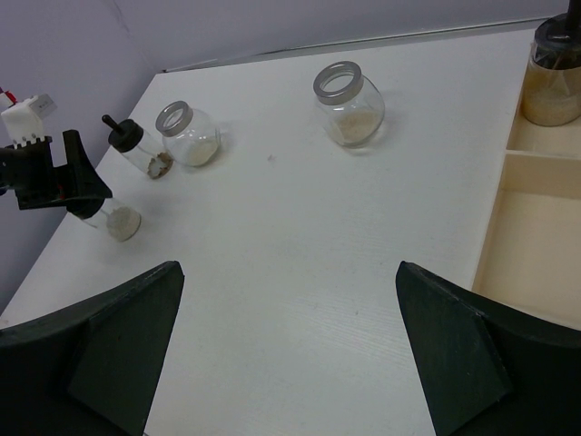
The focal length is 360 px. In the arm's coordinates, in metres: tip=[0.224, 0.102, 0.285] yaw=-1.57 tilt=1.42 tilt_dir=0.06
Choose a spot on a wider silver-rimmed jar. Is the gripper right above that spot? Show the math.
Wider silver-rimmed jar: at (349, 104)
Where the gripper would land: (399, 369)
Offset right in the image ≈ -0.003 m
Offset up in the image ≈ 0.323 m
Image right, in the arm's axes = (cos(yaw), sin(yaw)) = (cos(-1.57), sin(-1.57)) = (0.001, -1.000)
Image up, in the arm's axes = (-sin(yaw), cos(yaw)) = (1.000, 0.001)
Move = offset right * image right + offset up * image up = -0.003 * (0.001, -1.000) + 0.323 * (1.000, 0.001) = (0.323, 0.003) m
New position = tip + move = (0.224, 0.102) + (0.323, 0.003) = (0.547, 0.105) m
Distance to move = sqrt(0.323^2 + 0.003^2) = 0.323 m
Lined up (within 0.02 m)? 0.323 >= 0.02, so no
